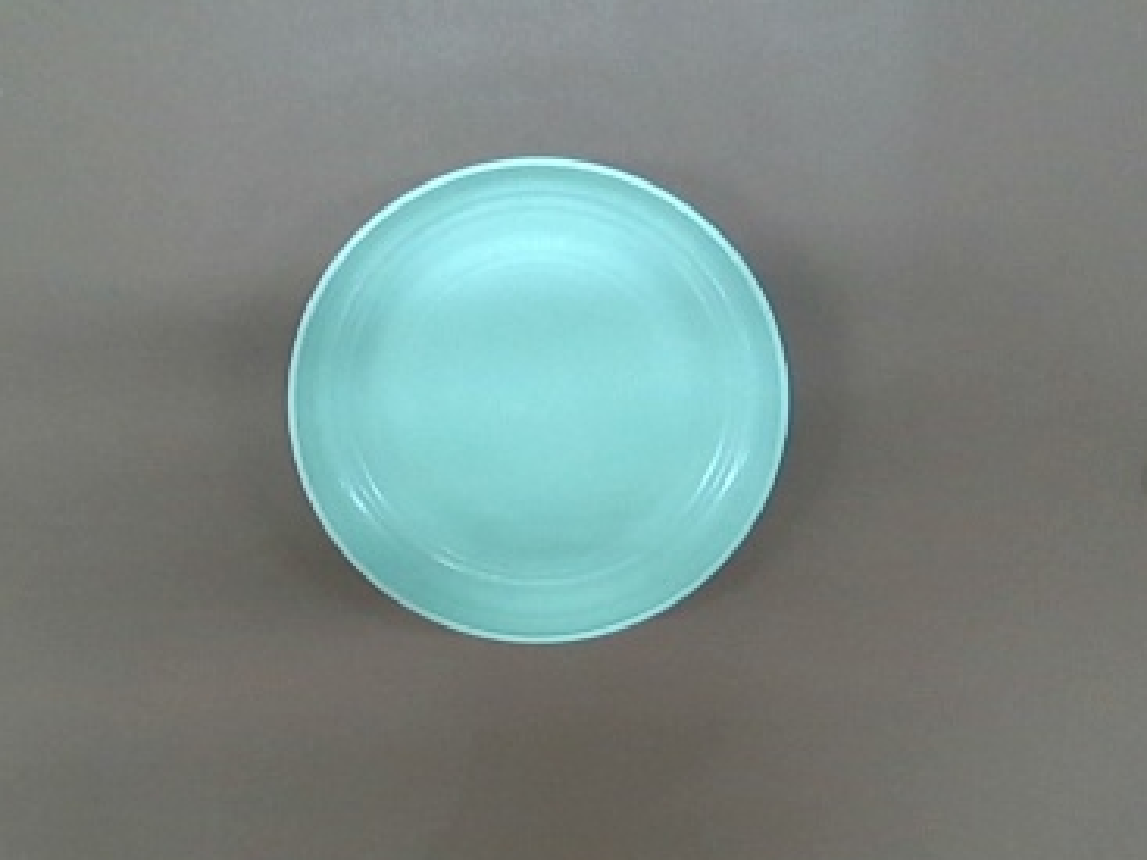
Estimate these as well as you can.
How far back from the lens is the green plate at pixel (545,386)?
503 mm or so.

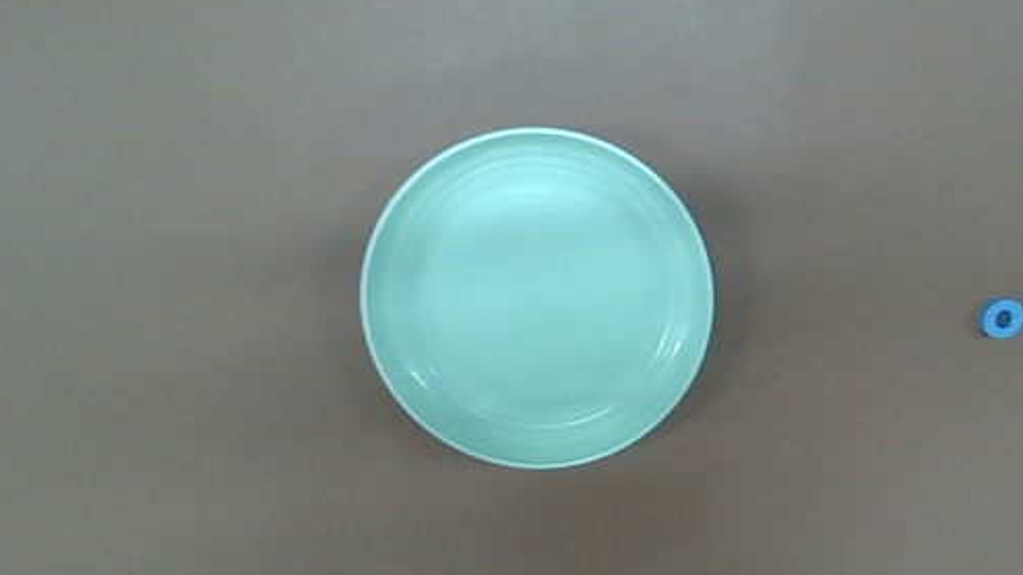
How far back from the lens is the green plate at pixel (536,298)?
475 mm or so.

